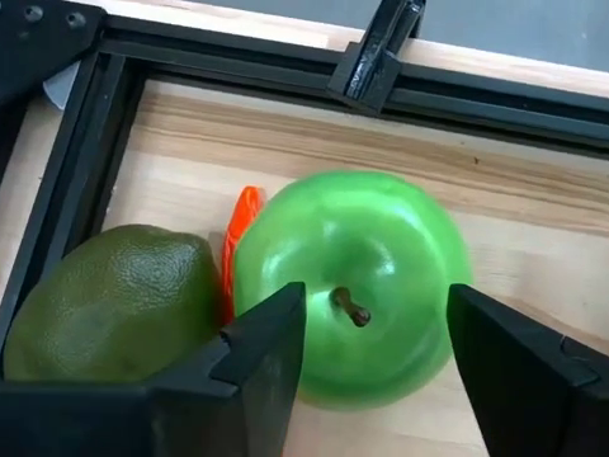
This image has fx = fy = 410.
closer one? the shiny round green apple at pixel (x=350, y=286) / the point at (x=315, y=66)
the shiny round green apple at pixel (x=350, y=286)
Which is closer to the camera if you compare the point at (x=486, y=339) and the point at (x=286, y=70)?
the point at (x=486, y=339)
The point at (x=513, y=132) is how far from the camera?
18.7 centimeters
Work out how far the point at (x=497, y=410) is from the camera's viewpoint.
7.4 centimeters
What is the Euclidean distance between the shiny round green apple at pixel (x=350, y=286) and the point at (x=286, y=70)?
12.3 centimeters
